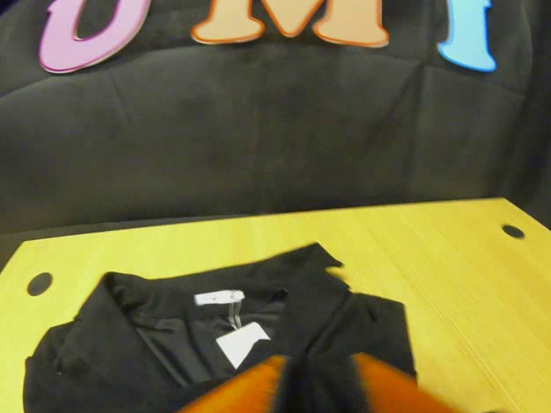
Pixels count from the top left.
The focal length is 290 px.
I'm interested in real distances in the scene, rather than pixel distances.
1. Calculate the distance from pixel [376, 250] to pixel [426, 317].
5.7 inches
2. Of pixel [376, 250] and pixel [426, 317], which one is farther from the camera?
pixel [376, 250]
3. Range to pixel [532, 340]?
7.0 inches
4. How far from the camera would you say pixel [203, 240] is?
16.4 inches
5. If you stretched a string from pixel [218, 206] straight to pixel [122, 375], how long would it be?
15.0 inches
6. Pixel [213, 63] — depth?
15.1 inches
7. Estimate the depth separation of pixel [218, 206] relative to pixel [122, 375].
13.4 inches
